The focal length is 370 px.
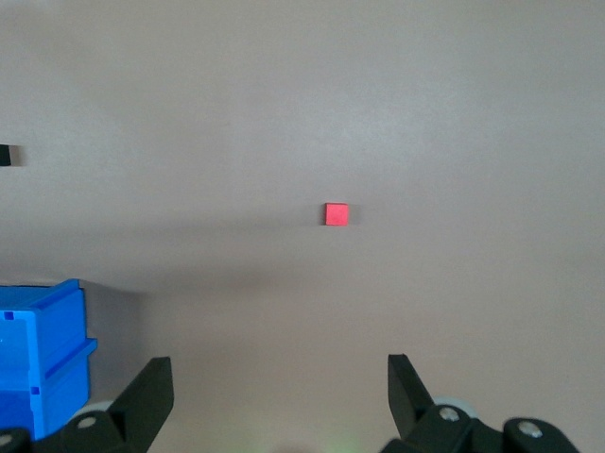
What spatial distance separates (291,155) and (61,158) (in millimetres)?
399

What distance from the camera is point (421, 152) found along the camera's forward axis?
625mm

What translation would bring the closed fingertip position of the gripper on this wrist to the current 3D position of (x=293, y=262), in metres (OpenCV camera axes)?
(-0.010, 0.003, 0.495)

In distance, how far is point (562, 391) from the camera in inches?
27.37

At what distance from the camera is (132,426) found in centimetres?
11.6

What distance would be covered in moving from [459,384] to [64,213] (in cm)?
79.5

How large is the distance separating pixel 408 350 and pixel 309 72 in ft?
1.739

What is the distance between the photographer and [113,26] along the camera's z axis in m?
0.595

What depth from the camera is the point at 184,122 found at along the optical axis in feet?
2.031

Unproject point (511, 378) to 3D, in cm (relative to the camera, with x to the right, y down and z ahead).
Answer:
(39.5, 28.9, 69.2)

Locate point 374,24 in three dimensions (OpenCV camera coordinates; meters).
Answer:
(0.114, -0.333, 0.591)

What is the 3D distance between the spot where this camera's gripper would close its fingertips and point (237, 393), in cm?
60.8

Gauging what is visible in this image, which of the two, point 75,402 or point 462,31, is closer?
point 462,31

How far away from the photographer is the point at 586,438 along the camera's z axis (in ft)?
2.331

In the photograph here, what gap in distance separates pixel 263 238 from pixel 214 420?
0.379 meters

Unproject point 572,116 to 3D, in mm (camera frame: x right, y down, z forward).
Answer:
(452, -189, 613)

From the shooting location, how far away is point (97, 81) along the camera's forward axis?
609 millimetres

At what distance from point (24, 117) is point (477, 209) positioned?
799 millimetres

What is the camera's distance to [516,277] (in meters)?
0.659

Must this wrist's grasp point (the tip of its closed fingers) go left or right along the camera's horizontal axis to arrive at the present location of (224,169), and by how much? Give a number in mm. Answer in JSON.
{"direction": "left", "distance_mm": 128}

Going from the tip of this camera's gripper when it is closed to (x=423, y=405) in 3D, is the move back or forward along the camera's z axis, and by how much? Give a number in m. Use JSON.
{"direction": "back", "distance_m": 0.051}

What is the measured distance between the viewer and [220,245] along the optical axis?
0.654 m

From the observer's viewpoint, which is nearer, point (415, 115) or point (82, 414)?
point (82, 414)

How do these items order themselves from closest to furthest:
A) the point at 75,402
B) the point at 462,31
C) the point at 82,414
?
the point at 82,414 → the point at 462,31 → the point at 75,402

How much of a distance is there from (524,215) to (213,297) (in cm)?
57.6

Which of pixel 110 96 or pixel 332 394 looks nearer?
pixel 110 96

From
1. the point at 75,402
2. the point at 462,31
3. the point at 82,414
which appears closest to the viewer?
the point at 82,414
